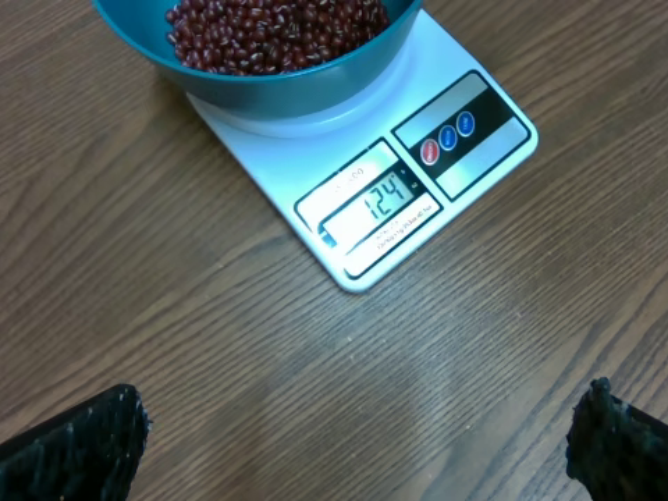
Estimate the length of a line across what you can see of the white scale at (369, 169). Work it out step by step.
True span ≈ 15.1 cm
Opposite edges: (271, 199), (460, 44)
Span in pixels = √((460 - 271)² + (199 - 44)²) = 244 px
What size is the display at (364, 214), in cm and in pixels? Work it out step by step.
True span ≈ 5.2 cm
Opposite edges: (334, 239), (404, 182)
Span in pixels = √((404 - 334)² + (239 - 182)²) = 90 px
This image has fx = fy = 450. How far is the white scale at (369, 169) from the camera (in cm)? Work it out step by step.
Depth = focal length × true span / span in pixels = 450 × 15.1 / 244 = 27.8 cm
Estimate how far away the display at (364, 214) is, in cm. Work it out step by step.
Depth = focal length × true span / span in pixels = 450 × 5.2 / 90 = 26.0 cm
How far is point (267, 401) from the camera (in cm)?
24.9
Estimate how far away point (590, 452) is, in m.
0.093
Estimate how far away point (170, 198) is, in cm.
27.9
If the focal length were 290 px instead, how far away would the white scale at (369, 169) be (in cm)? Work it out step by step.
Depth = focal length × true span / span in pixels = 290 × 15.1 / 244 = 17.9 cm
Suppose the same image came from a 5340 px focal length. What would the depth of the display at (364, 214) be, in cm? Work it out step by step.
Depth = focal length × true span / span in pixels = 5340 × 5.2 / 90 = 308.5 cm
